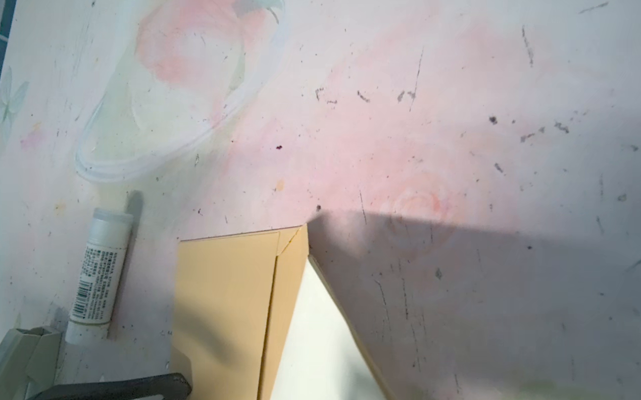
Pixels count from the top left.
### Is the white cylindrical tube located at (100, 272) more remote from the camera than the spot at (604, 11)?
Yes

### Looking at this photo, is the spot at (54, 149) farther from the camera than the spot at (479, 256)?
Yes

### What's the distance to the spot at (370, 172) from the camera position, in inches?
6.9 inches

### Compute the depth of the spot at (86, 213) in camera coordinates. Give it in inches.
13.8 inches

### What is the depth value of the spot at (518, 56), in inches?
5.6 inches

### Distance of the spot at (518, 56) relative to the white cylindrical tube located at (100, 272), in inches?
11.9 inches

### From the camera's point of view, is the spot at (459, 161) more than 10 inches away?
No

